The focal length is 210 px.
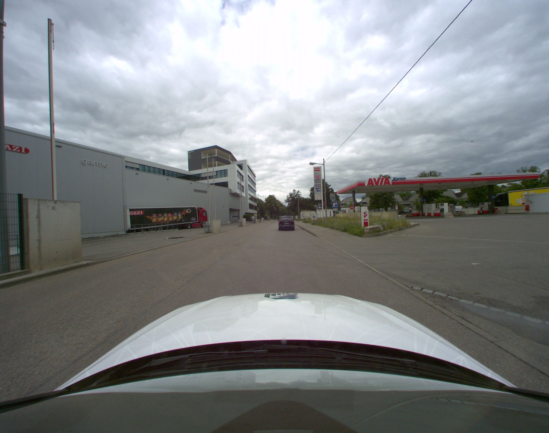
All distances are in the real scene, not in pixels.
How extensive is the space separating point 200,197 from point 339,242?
3971cm

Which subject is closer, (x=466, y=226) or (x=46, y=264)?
(x=46, y=264)

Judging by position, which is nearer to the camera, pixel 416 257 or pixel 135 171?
pixel 416 257

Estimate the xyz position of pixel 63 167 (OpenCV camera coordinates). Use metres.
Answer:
(-21.10, -4.66, 20.17)

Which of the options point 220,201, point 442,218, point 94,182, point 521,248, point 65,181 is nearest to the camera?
point 521,248

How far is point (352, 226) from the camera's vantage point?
14.7 meters

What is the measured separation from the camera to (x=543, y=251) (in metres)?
6.43

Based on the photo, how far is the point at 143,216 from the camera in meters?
28.8

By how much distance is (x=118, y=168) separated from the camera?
2479 centimetres

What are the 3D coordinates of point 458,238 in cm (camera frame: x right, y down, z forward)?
(848, 109, 965)

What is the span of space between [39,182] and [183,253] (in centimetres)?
2065

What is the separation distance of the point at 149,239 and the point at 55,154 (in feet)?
34.4

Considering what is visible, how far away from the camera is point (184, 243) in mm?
12490

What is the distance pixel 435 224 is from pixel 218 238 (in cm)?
1804

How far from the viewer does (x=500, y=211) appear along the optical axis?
3068cm

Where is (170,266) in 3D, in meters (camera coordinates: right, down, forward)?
(-3.39, 1.58, 6.45)

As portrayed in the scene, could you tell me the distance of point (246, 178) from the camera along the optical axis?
7520 centimetres

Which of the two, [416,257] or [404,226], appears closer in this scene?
[416,257]

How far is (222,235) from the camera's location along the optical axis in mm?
18307

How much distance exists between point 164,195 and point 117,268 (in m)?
34.3

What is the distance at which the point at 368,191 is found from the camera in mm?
37237

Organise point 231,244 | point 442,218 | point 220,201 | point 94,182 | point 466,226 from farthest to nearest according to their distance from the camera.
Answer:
point 220,201, point 442,218, point 94,182, point 466,226, point 231,244

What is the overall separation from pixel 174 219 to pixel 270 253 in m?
30.2
